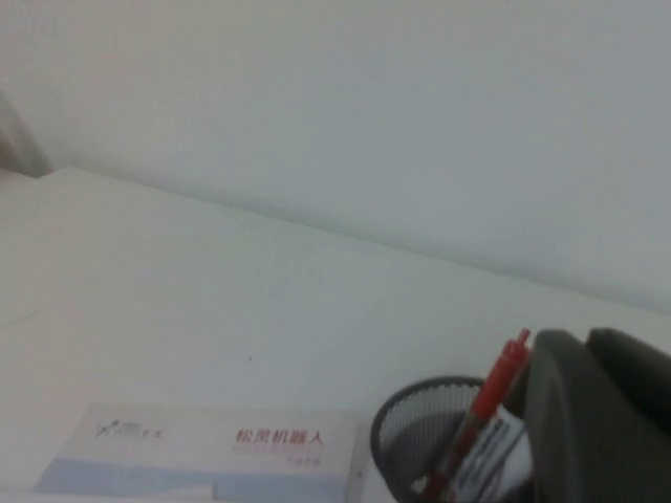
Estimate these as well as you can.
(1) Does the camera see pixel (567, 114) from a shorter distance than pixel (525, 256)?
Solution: yep
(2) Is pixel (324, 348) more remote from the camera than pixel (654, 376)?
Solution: yep
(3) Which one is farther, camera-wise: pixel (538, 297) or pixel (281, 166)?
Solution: pixel (281, 166)
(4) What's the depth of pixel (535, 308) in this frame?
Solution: roughly 0.561 m
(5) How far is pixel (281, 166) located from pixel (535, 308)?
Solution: roughly 0.319 m
